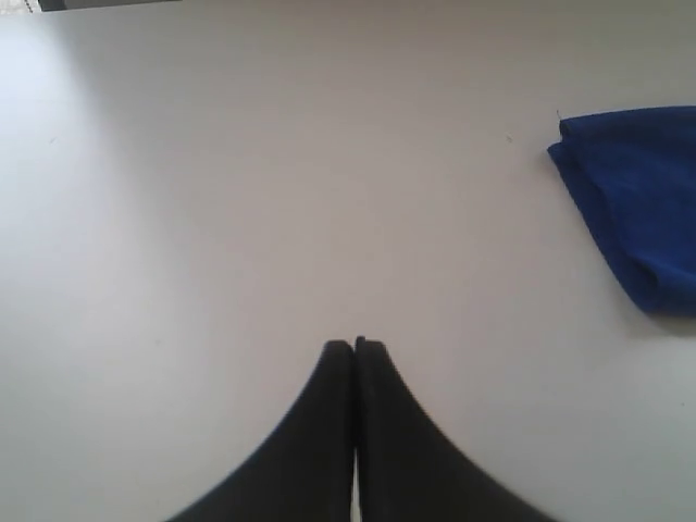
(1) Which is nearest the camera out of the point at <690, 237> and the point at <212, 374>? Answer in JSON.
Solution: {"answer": "point at <212, 374>"}
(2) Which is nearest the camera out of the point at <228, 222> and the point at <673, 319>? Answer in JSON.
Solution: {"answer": "point at <673, 319>"}
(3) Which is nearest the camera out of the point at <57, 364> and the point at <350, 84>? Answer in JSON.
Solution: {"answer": "point at <57, 364>"}
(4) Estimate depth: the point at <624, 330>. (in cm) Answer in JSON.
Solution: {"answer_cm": 27.1}
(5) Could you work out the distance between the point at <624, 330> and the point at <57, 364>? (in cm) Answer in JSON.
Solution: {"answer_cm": 28.6}
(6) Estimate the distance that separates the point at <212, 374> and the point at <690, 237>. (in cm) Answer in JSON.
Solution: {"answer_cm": 27.2}
